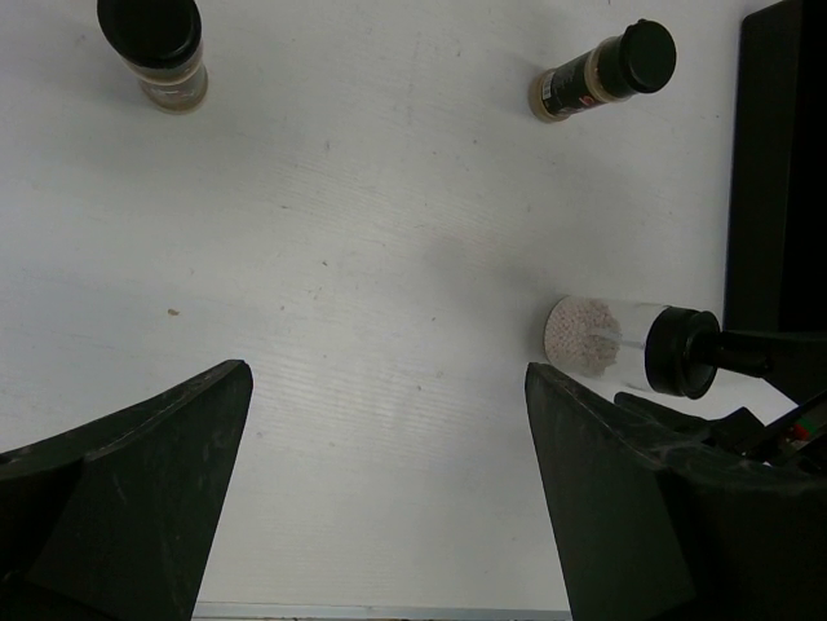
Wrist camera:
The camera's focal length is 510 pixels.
> For a two-finger grasp, how wide is the small bottle near (x=633, y=64)?
Approximately 36 millimetres
> Measure longest side of the small bottle near (x=633, y=64).
Approximately 106 millimetres
